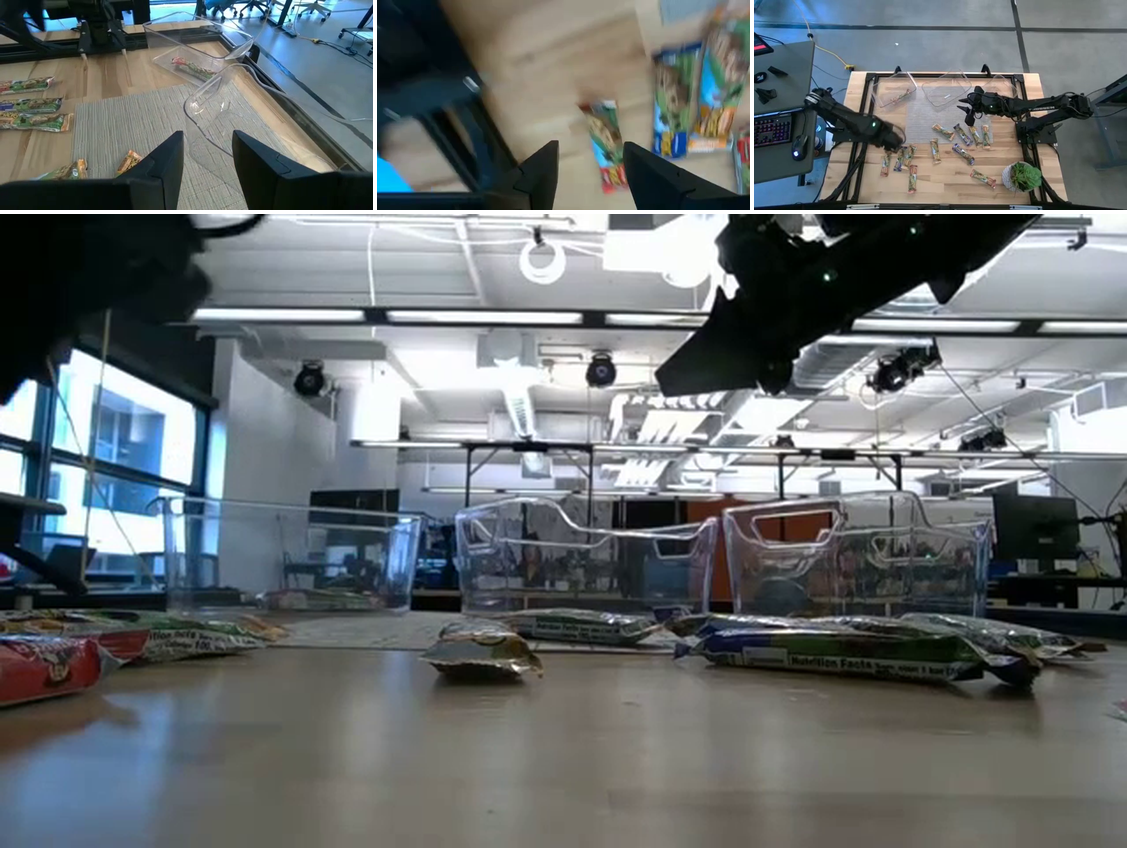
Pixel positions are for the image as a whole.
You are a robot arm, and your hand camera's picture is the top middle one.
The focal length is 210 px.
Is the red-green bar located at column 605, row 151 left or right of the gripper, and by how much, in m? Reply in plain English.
The arm's lateral step to align the jaws with the red-green bar located at column 605, row 151 is 0.022 metres to the right.
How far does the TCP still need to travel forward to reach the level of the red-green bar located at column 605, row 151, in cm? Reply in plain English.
In the gripper's forward direction, the gap from the tips to the red-green bar located at column 605, row 151 measures 10.4 centimetres.
